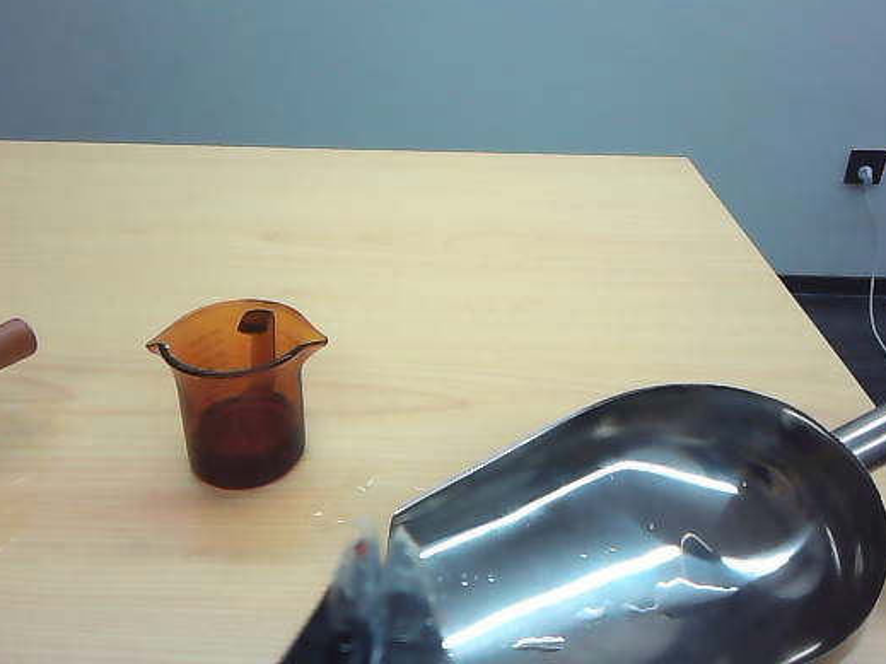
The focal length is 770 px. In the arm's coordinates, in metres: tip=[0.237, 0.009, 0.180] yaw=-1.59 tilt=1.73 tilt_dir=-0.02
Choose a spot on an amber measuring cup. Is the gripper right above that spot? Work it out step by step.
Amber measuring cup: at (236, 355)
Going straight down, the gripper lands: below the picture
Gap right in the picture ≈ -0.093 m
Gap up in the picture ≈ 0.231 m
Picture right, in the arm's axes = (cos(yaw), sin(yaw)) = (cos(-1.59), sin(-1.59)) = (-0.019, -1.000)
Picture up, in the arm's axes = (-sin(yaw), cos(yaw)) = (1.000, -0.019)
Move = gap right × picture right + gap up × picture up = -0.093 × (-0.019, -1.000) + 0.231 × (1.000, -0.019) = (0.233, 0.089) m
Target = tip + move = (0.237, 0.009) + (0.233, 0.089) = (0.470, 0.098) m
Length of the move = √(0.233² + 0.089²) = 0.249 m
Lined up (within 0.02 m)? 0.249 ≥ 0.02, so no
